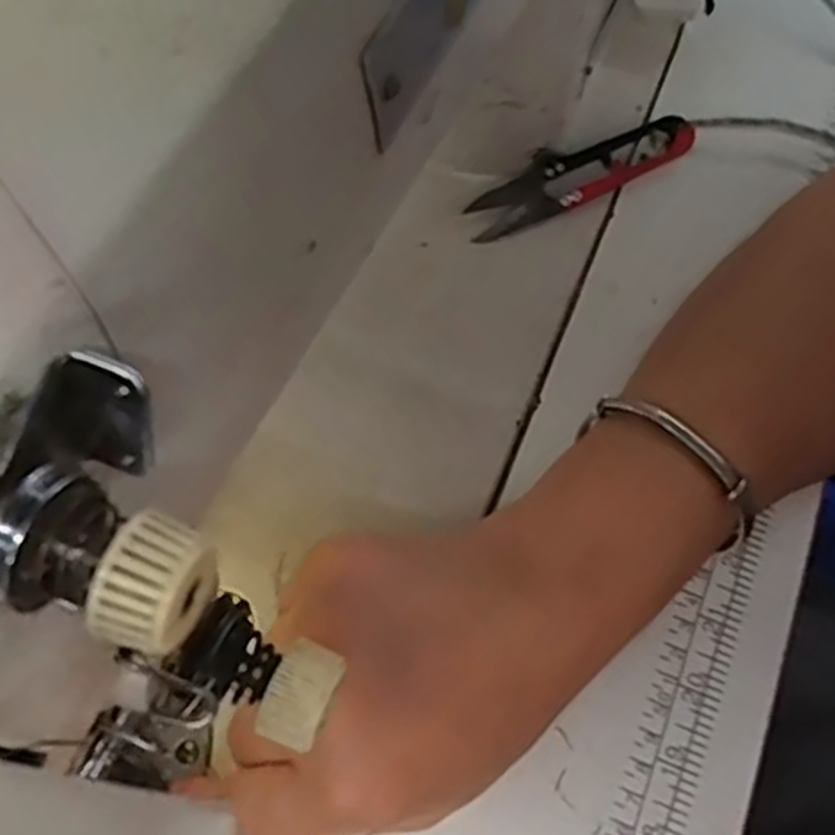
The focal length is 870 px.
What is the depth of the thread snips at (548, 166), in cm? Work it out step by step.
Opposite edges: (463, 214), (686, 120)
Real size ≈ 10.2 cm
Size in pixels = √((686 − 463)² + (214 − 120)²) = 242 px
Distance from the camera = focal length × real size ÷ size in pixels = 870 × 10.2 ÷ 242 = 36.7 cm
